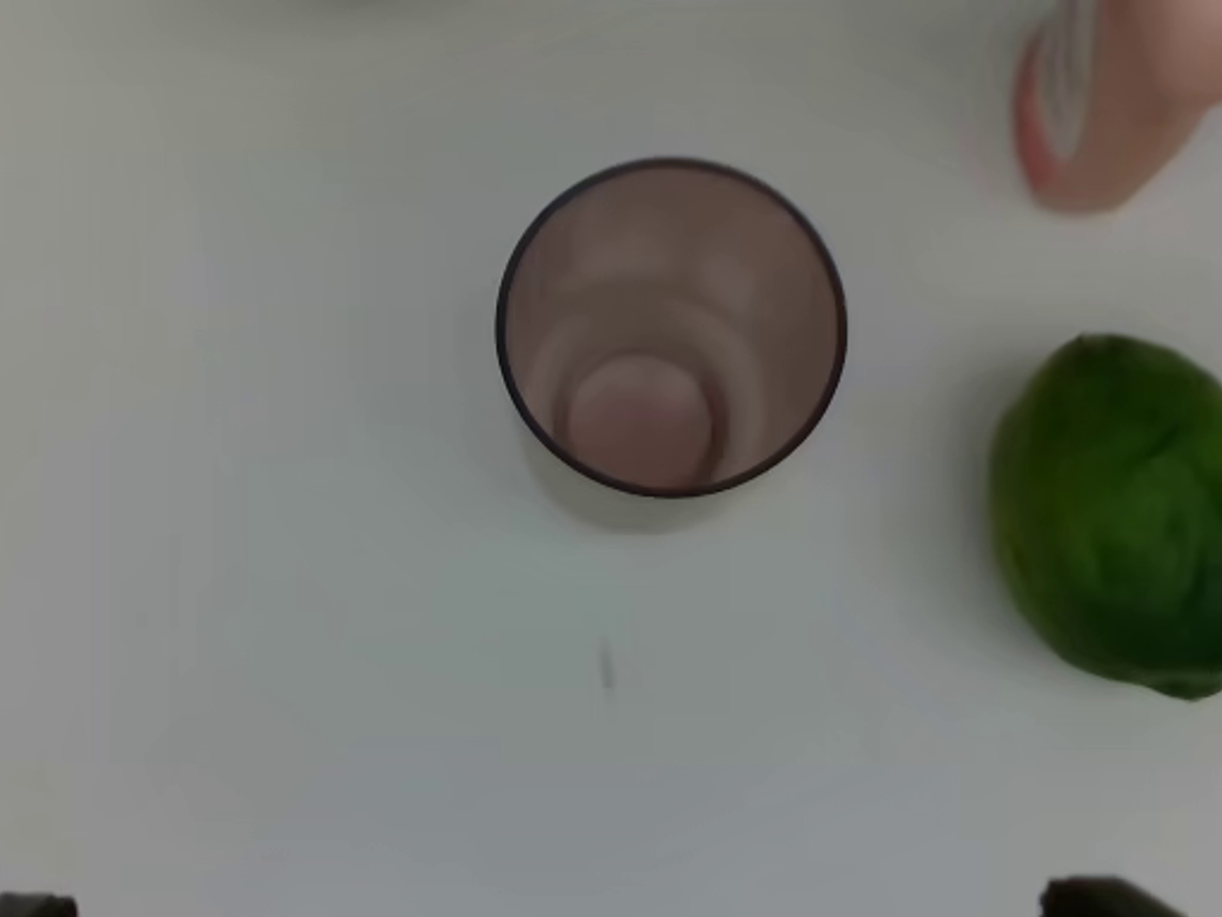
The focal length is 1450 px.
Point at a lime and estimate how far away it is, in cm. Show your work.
Location: (1127, 512)
Endpoints: (1125, 337), (1125, 681)
Size in the image = 681 - 337 = 344 px
Actual size ≈ 7.7 cm
Distance = focal length × actual size / size in the image = 1450 × 7.7 / 344 = 32.5 cm
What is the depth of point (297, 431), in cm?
38.7
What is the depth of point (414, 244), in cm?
39.3
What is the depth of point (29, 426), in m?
0.392
